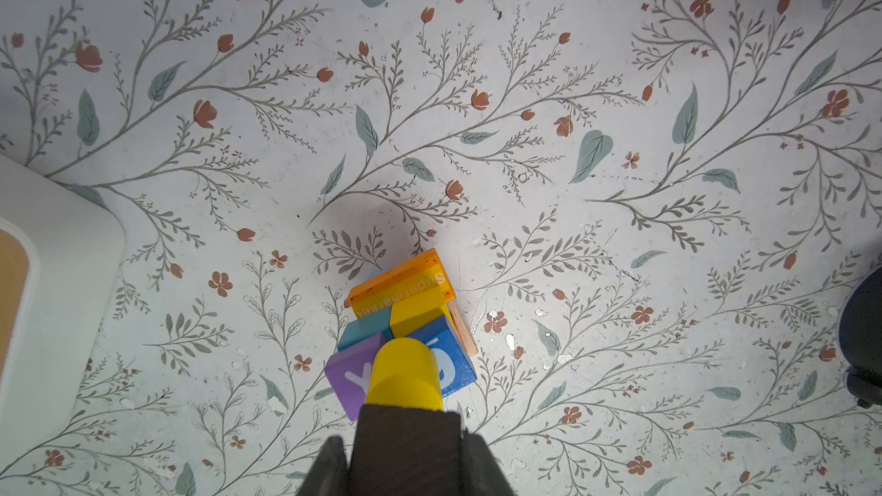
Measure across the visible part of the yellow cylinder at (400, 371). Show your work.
True size ≈ 2.6 cm
Edges: (373, 369), (438, 376)
Size in pixels = √((438 - 373)² + (376 - 369)²) = 65 px
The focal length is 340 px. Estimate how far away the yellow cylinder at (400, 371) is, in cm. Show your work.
Distance = focal length × true size / size in pixels = 340 × 2.6 / 65 = 13.6 cm
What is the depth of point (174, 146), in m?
0.223
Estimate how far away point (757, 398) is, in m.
0.262
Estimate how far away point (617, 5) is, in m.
0.202
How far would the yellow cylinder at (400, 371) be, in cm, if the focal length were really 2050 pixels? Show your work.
Distance = focal length × true size / size in pixels = 2050 × 2.6 / 65 = 82.0 cm
